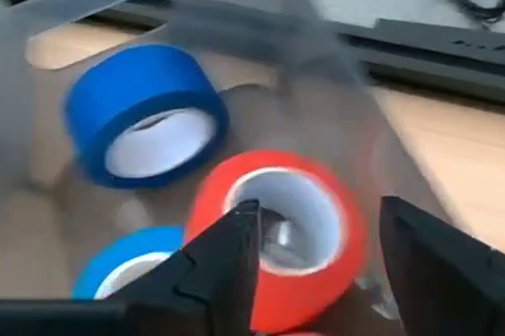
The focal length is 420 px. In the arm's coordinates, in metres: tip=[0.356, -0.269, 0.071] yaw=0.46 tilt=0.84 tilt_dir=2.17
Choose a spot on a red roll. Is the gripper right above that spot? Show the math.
Red roll: at (297, 231)
Where the gripper would land: (323, 245)
Gap right in the picture ≈ -0.010 m
Gap up in the picture ≈ 0.007 m
Picture right, in the arm's axes = (cos(yaw), sin(yaw)) = (cos(0.46), sin(0.46)) = (0.896, 0.444)
Picture up, in the arm's axes = (-sin(yaw), cos(yaw)) = (-0.444, 0.896)
Move = gap right * picture right + gap up * picture up = -0.010 * (0.896, 0.444) + 0.007 * (-0.444, 0.896) = (-0.012, 0.002) m
New position = tip + move = (0.356, -0.269) + (-0.012, 0.002) = (0.344, -0.267) m
Length of the move = sqrt((-0.012)^2 + 0.002^2) = 0.012 m
Lined up (within 0.02 m)? 0.012 < 0.02, so yes
